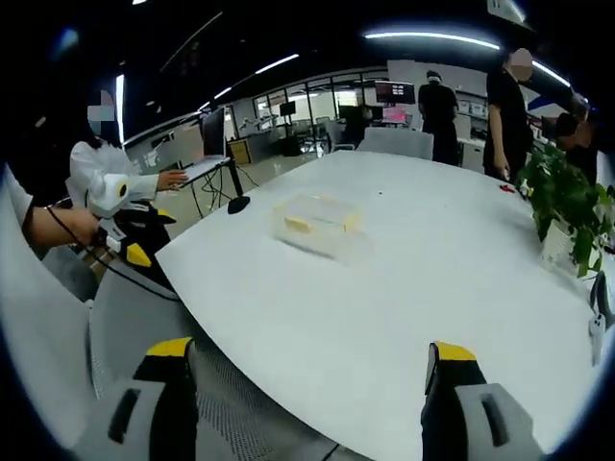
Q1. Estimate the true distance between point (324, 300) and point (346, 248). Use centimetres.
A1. Estimated: 13.7cm.

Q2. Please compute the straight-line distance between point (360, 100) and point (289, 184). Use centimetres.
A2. Roughly 506.6cm.

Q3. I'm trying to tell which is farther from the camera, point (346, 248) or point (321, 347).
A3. Point (346, 248) is farther.

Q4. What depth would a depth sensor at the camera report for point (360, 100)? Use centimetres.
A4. That's 413.3cm.

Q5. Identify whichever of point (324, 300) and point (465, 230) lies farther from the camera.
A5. Point (465, 230), by depth.

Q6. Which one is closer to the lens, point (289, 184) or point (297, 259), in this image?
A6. Point (297, 259) is closer.

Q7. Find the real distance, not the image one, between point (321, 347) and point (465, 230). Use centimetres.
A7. Roughly 43.4cm.

